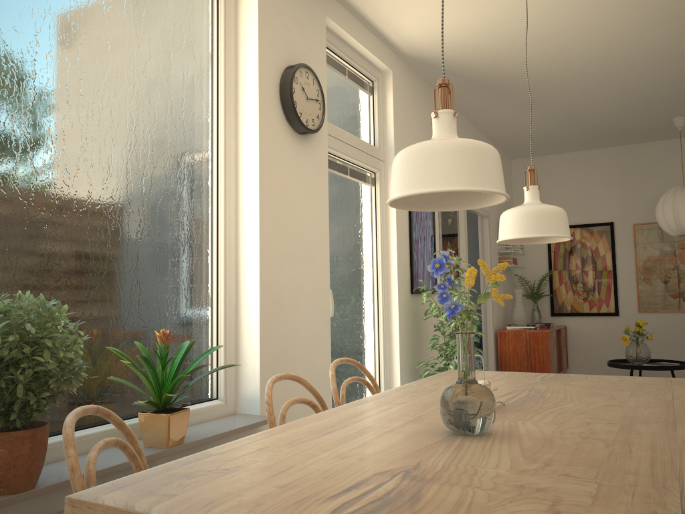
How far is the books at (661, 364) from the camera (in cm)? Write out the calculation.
Edge pixels: (643, 364), (680, 364)
Physical size ≈ 38.1 cm
Size in pixels = 680 − 643 = 37 px
Focal length ≈ 590 px
Depth = focal length × physical size ÷ size in pixels = 590 × 38.1 ÷ 37 = 607.5 cm
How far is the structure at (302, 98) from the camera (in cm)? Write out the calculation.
Edge pixels: (295, 64), (310, 133)
Physical size ≈ 37.9 cm
Size in pixels = √((310 − 295)² + (133 − 64)²) = 71 px
Depth = focal length × physical size ÷ size in pixels = 590 × 37.9 ÷ 71 = 314.9 cm
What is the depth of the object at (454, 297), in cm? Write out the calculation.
Edge pixels: (479, 259), (466, 434)
Physical size ≈ 37.6 cm
Size in pixels = √((479 − 466)² + (434 − 259)²) = 175 px
Depth = focal length × physical size ÷ size in pixels = 590 × 37.6 ÷ 175 = 126.8 cm
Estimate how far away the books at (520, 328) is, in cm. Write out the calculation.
Edge pixels: (506, 328), (538, 328)
Physical size ≈ 35.6 cm
Size in pixels = 538 − 506 = 32 px
Depth = focal length × physical size ÷ size in pixels = 590 × 35.6 ÷ 32 = 656.4 cm
